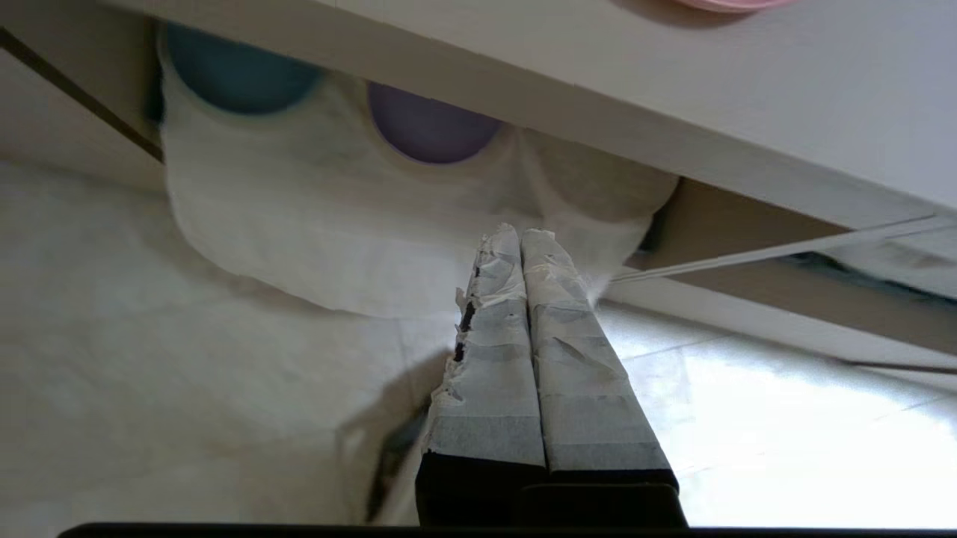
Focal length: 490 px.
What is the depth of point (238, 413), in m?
1.069
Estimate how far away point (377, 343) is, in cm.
114.3
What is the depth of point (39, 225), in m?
1.035
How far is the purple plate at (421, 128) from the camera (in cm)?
70.6
